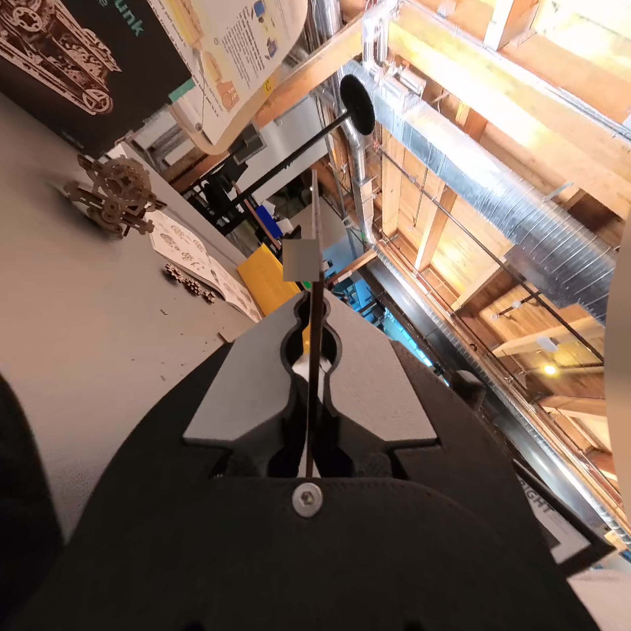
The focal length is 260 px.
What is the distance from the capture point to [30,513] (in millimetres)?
91

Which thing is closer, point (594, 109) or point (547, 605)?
point (547, 605)

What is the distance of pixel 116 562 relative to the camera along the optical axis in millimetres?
43

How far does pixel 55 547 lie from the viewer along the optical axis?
9.1 cm

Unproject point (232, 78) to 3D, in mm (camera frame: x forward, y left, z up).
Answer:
(442, 139, 396)

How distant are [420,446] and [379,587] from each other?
29 mm

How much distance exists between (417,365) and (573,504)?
7.53 m

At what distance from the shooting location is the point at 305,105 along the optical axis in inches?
194.16

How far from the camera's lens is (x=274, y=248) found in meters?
2.95

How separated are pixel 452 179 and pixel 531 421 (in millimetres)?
4896

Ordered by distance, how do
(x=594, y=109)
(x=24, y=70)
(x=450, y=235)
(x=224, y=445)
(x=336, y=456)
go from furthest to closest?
(x=450, y=235) > (x=594, y=109) > (x=24, y=70) > (x=336, y=456) > (x=224, y=445)

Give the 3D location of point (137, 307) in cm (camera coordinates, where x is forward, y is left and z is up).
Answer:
(24.4, 16.4, 0.8)

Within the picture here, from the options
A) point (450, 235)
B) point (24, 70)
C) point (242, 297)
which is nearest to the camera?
point (24, 70)

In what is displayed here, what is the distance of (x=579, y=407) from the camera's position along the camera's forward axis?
4.10 meters

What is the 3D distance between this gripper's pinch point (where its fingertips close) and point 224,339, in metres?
0.25

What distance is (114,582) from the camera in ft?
0.14

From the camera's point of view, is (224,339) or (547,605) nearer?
(547,605)

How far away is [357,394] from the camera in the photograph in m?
0.08

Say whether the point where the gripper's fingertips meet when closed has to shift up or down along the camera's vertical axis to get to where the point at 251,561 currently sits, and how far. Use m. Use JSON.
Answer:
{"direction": "down", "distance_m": 0.054}

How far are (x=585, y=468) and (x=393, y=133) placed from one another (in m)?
6.22

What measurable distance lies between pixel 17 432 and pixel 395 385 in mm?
141

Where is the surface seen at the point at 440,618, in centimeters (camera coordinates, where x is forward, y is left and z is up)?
(3.8, -1.8, -4.3)

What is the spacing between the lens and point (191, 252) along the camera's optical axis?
440mm

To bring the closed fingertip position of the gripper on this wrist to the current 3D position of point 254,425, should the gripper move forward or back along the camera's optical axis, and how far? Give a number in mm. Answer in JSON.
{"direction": "back", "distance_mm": 85}

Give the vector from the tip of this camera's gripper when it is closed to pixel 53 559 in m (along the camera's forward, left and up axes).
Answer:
(-0.063, 0.088, -0.097)

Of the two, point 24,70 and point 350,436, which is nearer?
point 350,436

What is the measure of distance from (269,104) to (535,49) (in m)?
2.29
